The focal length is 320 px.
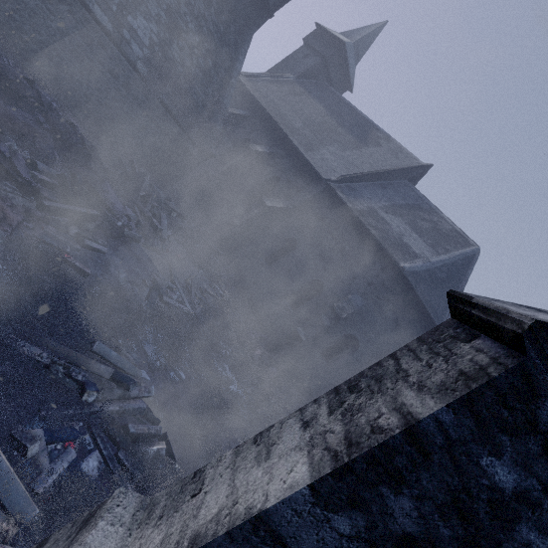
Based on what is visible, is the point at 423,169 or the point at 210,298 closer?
the point at 210,298

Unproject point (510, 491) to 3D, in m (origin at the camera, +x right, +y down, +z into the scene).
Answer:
(1.04, 0.95, 1.43)

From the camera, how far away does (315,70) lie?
25.4 metres

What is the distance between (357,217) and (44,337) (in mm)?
13407

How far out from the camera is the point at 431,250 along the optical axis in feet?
50.4

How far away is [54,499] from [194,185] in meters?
17.0

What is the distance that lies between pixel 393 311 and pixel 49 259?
42.9ft

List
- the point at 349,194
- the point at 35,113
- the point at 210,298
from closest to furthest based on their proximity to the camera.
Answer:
the point at 35,113 → the point at 210,298 → the point at 349,194

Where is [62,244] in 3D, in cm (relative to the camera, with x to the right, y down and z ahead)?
(-441, -63, 652)

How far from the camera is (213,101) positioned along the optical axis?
1454 cm

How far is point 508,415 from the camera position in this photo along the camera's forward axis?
54.4 inches

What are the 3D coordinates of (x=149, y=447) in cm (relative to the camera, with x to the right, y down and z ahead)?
(-205, 285, 523)

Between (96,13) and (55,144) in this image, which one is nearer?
(55,144)

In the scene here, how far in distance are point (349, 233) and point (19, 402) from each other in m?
14.1

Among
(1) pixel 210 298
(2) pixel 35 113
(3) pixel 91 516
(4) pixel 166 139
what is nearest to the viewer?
(3) pixel 91 516

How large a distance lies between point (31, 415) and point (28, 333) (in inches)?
42.9

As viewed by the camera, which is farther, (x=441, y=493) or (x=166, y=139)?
(x=166, y=139)

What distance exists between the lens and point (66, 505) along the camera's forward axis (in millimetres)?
3735

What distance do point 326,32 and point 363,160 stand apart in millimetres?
14251

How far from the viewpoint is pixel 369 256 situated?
48.8ft

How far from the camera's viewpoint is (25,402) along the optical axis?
12.8 ft

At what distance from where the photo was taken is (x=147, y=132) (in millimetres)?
13211

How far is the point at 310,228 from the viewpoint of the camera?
54.5 ft
